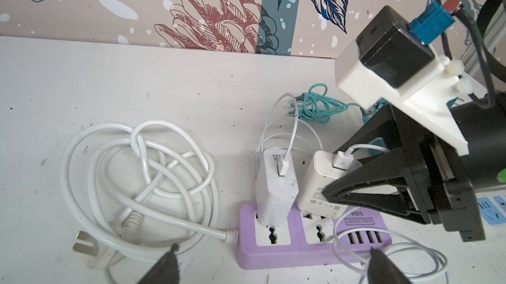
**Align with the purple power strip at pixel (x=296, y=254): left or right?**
right

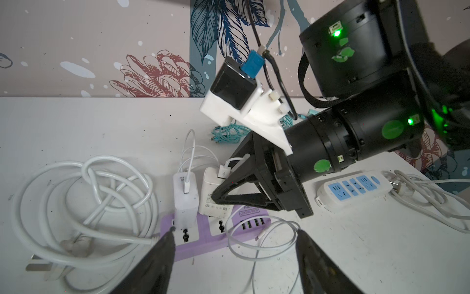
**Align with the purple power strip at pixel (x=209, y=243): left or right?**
left

